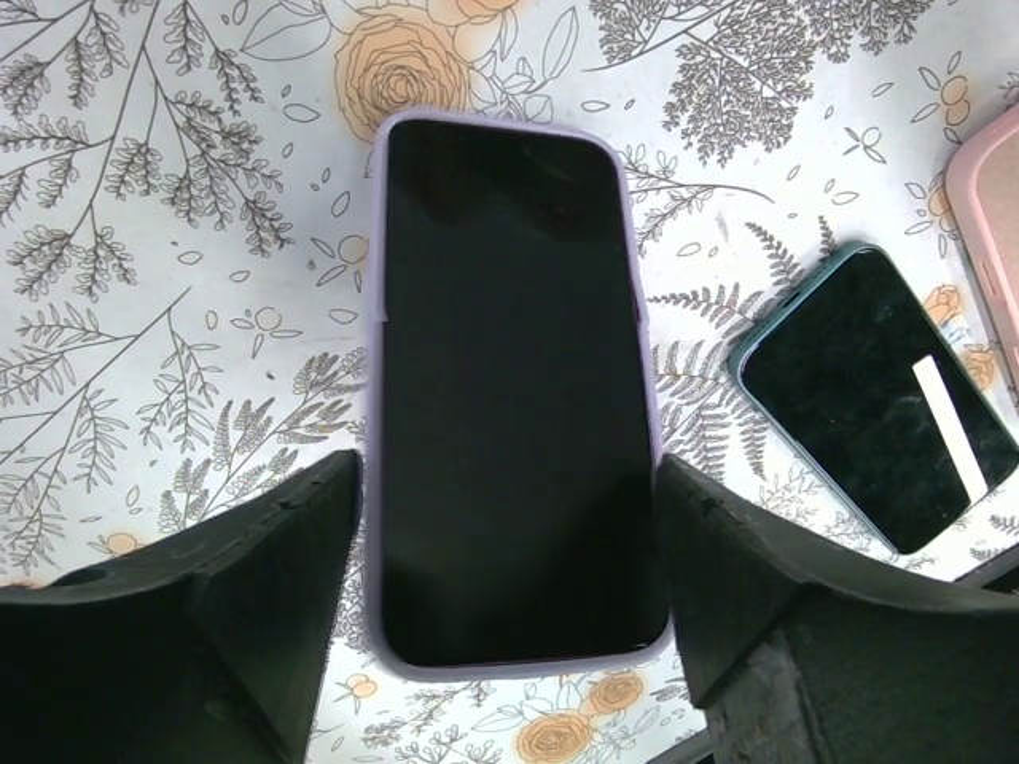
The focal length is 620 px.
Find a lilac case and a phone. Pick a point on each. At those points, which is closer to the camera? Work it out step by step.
Lilac case: pixel (376, 250), depth ≈ 15.7 cm
Phone: pixel (851, 370), depth ≈ 24.1 cm
Compare the depths: 15.7 < 24.1
Closer: lilac case
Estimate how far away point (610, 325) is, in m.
0.165
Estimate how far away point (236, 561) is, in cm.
8.3
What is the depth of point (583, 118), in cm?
19.6
